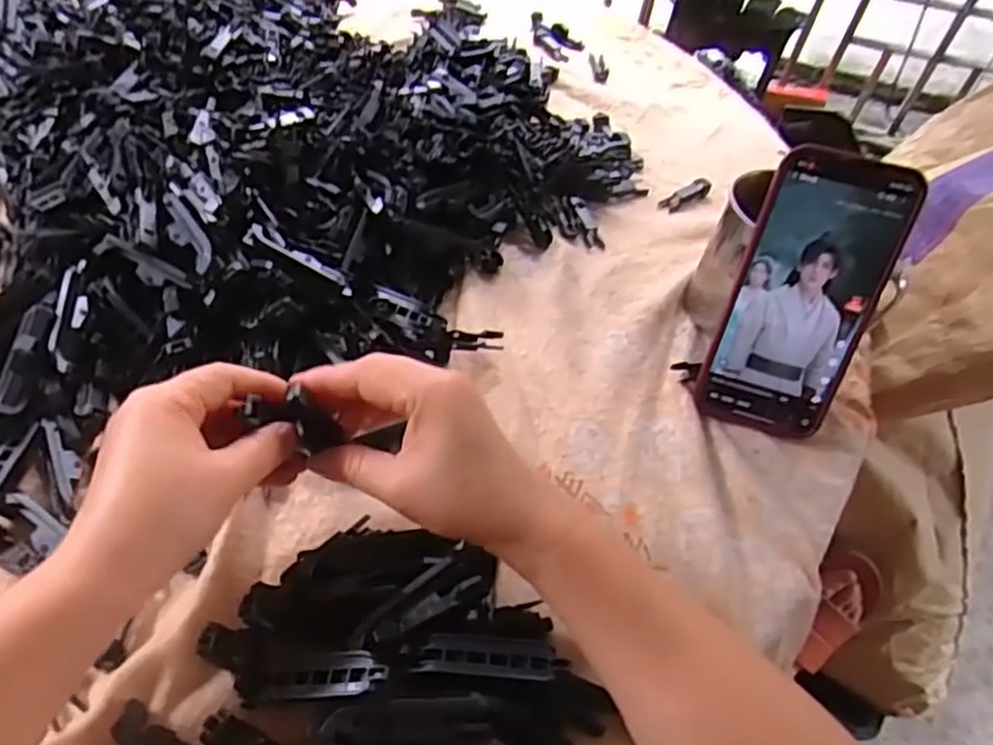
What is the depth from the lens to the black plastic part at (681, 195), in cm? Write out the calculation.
Edge pixels: (660, 209), (709, 181)
True size parallel to the image plane ≈ 4.7 cm
Apparent size = √((709 − 660)² + (209 − 181)²) = 56 px
Focal length ≈ 700 px
Depth = focal length × true size ÷ apparent size = 700 × 4.7 ÷ 56 = 58.8 cm
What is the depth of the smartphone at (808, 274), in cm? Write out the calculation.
Edge pixels: (860, 155), (745, 427)
True size parallel to the image plane ≈ 17.0 cm
Apparent size = √((860 − 745)² + (427 − 155)²) = 295 px
Depth = focal length × true size ÷ apparent size = 700 × 17.0 ÷ 295 = 40.3 cm
